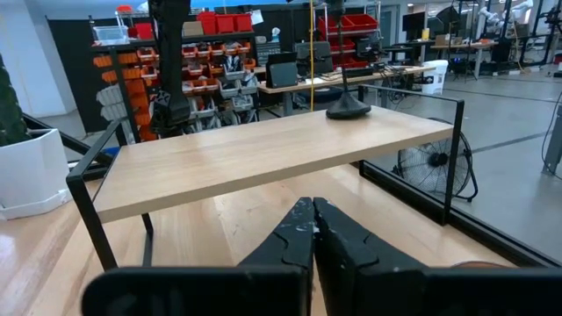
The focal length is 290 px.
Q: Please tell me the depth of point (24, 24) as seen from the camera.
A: approx. 3.974 metres
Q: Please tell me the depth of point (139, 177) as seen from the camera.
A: approx. 0.290 metres
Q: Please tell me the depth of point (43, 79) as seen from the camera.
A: approx. 4.212 metres
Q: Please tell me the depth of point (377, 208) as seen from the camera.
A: approx. 0.461 metres
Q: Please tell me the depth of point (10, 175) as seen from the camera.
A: approx. 0.502 metres
